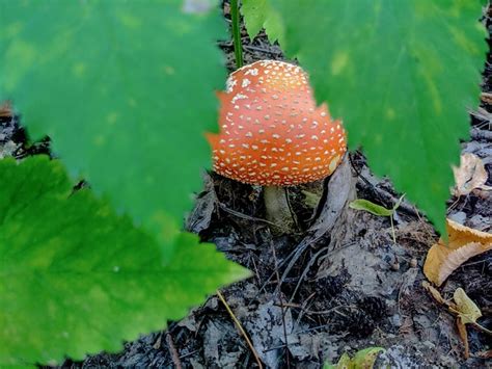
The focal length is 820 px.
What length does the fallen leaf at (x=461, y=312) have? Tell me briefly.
Maybe 5.4cm.
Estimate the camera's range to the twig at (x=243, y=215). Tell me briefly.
The twig at (x=243, y=215) sits about 58.5cm away.
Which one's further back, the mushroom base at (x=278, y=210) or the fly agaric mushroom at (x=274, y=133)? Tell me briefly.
The mushroom base is farther.
